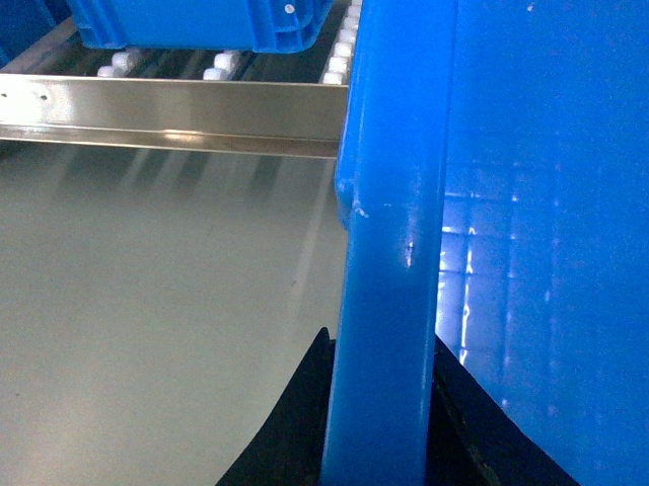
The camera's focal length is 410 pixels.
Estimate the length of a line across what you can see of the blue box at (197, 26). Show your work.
Physical span ≈ 32.2 cm
Edge pixels: (78, 26), (320, 26)
Span in pixels = 320 − 78 = 242 px
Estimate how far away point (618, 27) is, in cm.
22.3
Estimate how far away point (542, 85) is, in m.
0.232
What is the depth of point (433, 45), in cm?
7.7
